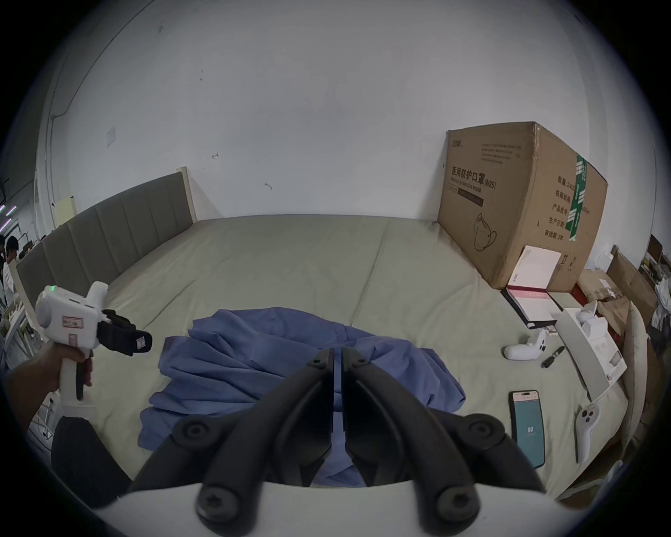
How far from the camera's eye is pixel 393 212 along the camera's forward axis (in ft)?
3.233

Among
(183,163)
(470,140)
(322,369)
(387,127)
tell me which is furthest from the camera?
(183,163)

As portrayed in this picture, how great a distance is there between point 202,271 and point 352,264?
486 millimetres

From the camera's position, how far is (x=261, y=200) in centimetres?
102.4

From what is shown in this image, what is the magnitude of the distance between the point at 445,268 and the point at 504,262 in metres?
0.191

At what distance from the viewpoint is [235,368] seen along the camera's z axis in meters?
0.277

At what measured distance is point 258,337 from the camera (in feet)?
1.087

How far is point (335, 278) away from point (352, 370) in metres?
0.447

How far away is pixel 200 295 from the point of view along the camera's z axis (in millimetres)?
455

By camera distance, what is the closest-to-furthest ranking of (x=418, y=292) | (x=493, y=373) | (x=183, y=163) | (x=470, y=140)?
(x=493, y=373), (x=418, y=292), (x=470, y=140), (x=183, y=163)

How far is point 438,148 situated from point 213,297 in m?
1.103

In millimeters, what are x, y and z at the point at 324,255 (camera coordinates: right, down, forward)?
(-34, -44, 639)

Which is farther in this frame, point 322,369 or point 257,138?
point 257,138

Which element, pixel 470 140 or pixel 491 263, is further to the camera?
pixel 470 140

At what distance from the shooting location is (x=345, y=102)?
2.339 feet

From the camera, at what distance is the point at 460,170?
68.0 centimetres

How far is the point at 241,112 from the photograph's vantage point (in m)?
0.755

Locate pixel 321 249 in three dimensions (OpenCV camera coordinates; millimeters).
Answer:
(-47, -68, 675)

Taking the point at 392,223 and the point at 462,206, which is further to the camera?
the point at 392,223

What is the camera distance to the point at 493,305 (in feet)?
1.367

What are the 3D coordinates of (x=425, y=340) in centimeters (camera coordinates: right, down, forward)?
(17.6, 13.9, 34.6)

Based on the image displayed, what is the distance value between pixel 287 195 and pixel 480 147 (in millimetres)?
924

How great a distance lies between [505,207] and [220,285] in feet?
2.784
